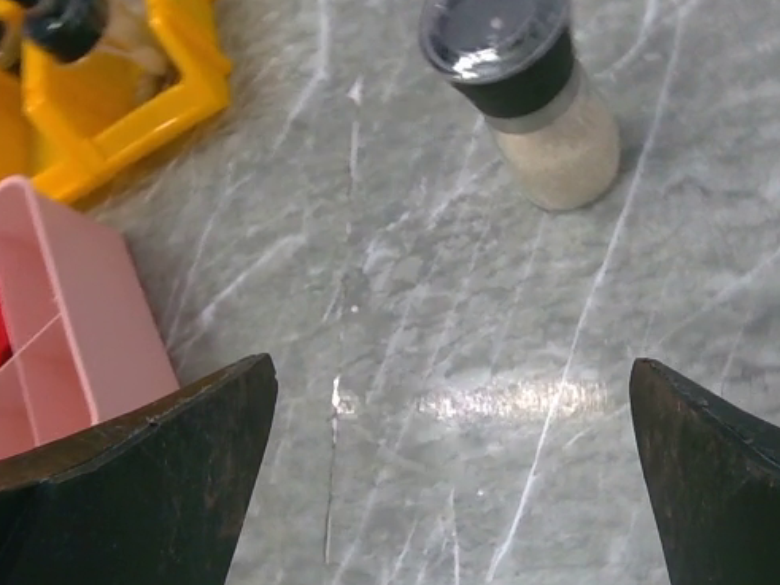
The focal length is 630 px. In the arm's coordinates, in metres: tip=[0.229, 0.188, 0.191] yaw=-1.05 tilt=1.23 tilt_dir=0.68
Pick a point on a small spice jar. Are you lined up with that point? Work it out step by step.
Small spice jar: pixel (496, 21)
Spot straight below the gripper: (612, 441)
Gap right in the picture ≈ -0.007 m
Gap up in the picture ≈ 0.148 m
Picture right, in the arm's axes = (cos(yaw), sin(yaw)) = (cos(-1.05), sin(-1.05)) = (0.498, -0.867)
Picture up, in the arm's axes = (-sin(yaw), cos(yaw)) = (0.867, 0.498)
Move = gap right × picture right + gap up × picture up = -0.007 × (0.498, -0.867) + 0.148 × (0.867, 0.498) = (0.125, 0.080) m
New position = tip + move = (0.229, 0.188) + (0.125, 0.080) = (0.354, 0.268) m
Length of the move = √(0.125² + 0.080²) = 0.148 m
Lined up (within 0.02 m)? 0.148 ≥ 0.02, so no
